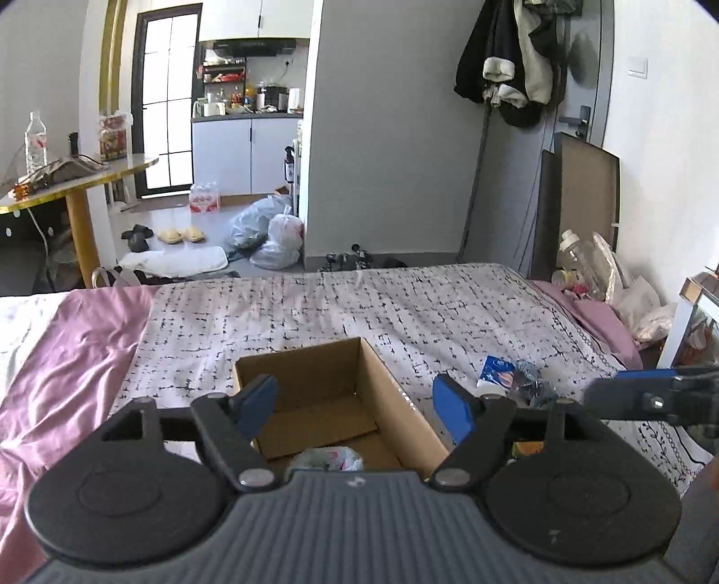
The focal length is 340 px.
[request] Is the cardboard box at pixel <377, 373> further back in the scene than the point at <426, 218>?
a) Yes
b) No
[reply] b
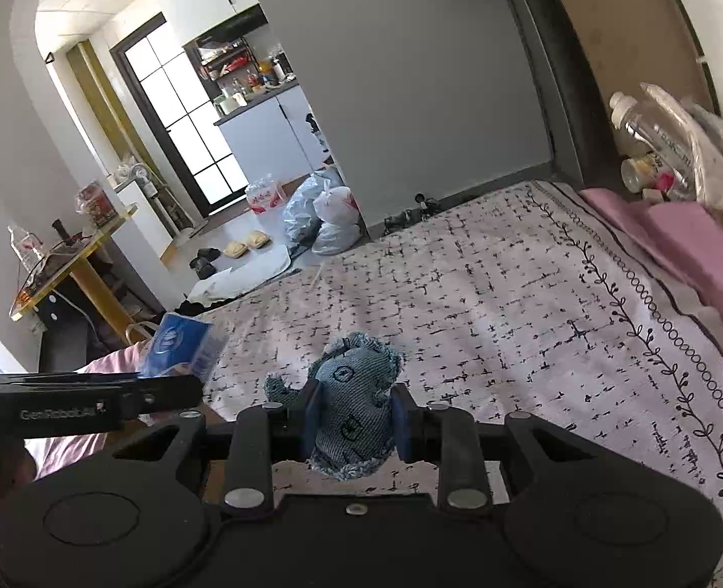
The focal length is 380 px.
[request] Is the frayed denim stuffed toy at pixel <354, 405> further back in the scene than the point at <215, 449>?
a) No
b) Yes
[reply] b
